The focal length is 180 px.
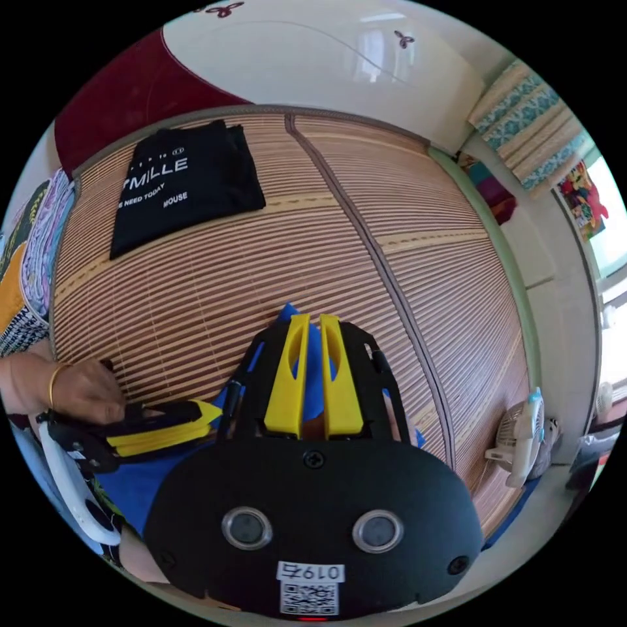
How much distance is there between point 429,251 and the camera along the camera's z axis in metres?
0.571

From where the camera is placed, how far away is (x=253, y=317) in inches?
14.61

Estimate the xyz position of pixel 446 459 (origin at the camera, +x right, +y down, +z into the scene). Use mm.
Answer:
(430, 466, 403)

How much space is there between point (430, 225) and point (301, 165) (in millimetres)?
559

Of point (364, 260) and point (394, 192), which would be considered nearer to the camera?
point (364, 260)

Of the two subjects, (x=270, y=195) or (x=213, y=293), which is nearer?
(x=213, y=293)

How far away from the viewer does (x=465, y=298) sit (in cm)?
58.0

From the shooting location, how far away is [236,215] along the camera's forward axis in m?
0.418

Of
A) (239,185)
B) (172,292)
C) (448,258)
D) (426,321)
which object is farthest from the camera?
(448,258)

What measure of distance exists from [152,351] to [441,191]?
1422 mm

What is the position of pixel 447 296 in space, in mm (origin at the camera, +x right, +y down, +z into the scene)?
(459, -77, 547)

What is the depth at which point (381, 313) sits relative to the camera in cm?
45.6

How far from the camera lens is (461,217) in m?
0.751

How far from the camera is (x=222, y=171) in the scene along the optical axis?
1.273 feet

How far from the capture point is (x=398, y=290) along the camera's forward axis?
0.490 m

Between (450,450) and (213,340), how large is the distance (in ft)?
2.516

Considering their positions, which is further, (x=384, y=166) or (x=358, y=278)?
(x=384, y=166)

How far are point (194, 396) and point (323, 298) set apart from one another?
0.351m

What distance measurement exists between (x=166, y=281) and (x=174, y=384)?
230 millimetres

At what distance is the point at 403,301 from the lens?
48.6cm

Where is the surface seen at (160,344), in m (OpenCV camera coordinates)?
(-0.332, 0.056, 0.304)

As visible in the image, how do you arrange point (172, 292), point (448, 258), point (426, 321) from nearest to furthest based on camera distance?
point (172, 292) → point (426, 321) → point (448, 258)

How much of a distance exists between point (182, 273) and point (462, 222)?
1256mm
